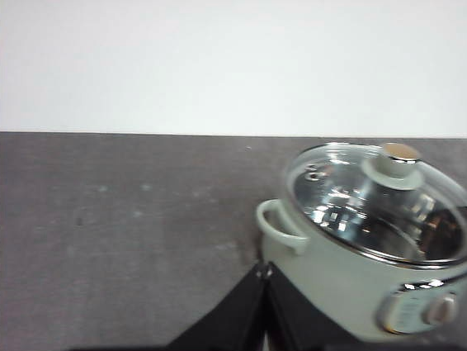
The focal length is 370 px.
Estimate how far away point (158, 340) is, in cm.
39.5
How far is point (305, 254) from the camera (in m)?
0.39
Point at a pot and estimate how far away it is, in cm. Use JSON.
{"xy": [372, 256], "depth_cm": 35.3}
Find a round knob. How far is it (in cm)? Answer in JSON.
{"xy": [442, 310], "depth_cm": 37.6}
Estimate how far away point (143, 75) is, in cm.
71.5
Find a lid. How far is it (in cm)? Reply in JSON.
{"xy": [424, 204], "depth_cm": 50.8}
